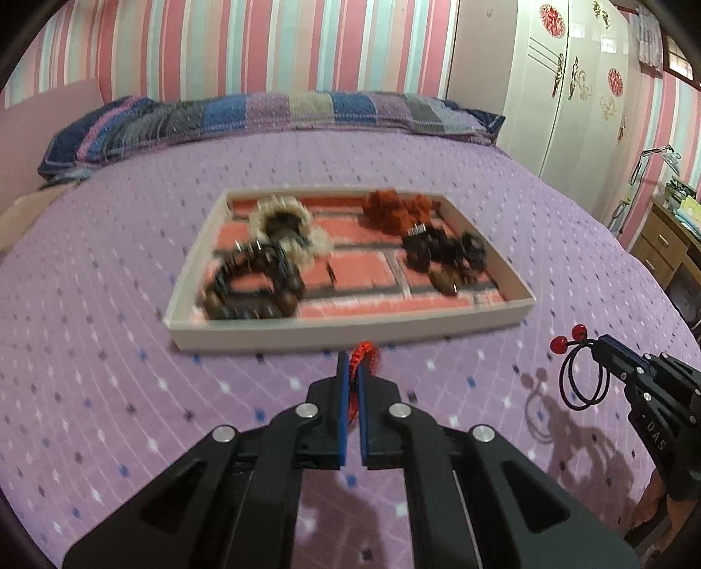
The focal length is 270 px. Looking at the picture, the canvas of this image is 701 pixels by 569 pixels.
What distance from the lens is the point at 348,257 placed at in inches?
11.68

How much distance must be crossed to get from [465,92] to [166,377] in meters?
1.772

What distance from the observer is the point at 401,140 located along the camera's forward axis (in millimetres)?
823

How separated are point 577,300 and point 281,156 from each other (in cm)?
65.4

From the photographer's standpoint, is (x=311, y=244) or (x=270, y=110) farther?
(x=270, y=110)

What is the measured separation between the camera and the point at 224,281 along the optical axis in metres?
0.232

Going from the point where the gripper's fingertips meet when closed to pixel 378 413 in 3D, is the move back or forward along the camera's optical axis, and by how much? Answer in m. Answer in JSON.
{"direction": "back", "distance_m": 0.054}

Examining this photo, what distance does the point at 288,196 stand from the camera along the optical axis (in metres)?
0.356

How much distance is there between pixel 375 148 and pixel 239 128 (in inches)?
19.66

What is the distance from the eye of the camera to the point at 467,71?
1.085 metres

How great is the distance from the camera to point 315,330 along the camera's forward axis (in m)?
0.187

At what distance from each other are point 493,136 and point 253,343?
137.2 cm

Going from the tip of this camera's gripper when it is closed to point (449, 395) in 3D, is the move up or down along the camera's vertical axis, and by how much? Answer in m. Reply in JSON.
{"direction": "down", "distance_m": 0.047}

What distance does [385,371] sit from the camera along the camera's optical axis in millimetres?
196

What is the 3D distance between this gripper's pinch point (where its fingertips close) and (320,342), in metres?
0.071

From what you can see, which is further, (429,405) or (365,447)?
(429,405)

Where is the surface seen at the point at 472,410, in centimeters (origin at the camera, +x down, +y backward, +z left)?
(9.2, -17.2, -9.1)

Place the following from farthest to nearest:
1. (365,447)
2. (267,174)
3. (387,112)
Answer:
1. (387,112)
2. (267,174)
3. (365,447)

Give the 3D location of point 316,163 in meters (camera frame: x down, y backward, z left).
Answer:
(-0.266, -0.536, 0.073)

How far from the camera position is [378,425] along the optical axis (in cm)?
7.1

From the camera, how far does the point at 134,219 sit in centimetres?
34.3

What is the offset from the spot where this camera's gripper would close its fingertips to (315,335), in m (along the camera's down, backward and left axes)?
(0.000, -0.061, 0.025)

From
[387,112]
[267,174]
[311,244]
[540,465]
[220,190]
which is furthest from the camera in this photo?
[387,112]

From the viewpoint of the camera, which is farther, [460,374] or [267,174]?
[267,174]

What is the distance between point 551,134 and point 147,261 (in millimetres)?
1772

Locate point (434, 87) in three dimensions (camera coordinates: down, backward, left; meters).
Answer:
(-1.286, -1.326, -0.541)

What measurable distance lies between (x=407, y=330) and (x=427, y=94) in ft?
5.822
